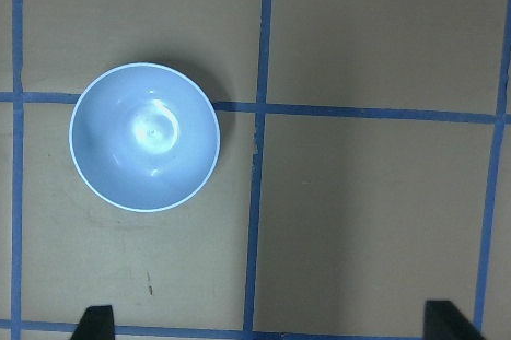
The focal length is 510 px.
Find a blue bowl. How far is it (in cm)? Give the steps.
Pixel: (143, 124)
Opposite edges: (69, 137), (219, 137)
Apparent span = 219 − 69 = 150 px
Real span ≈ 13.4 cm
Depth = focal length × real span ÷ apparent span = 510 × 13.4 ÷ 150 = 45.6 cm
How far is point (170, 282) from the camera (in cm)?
52.4
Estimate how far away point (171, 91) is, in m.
0.484
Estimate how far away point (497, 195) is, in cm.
51.5
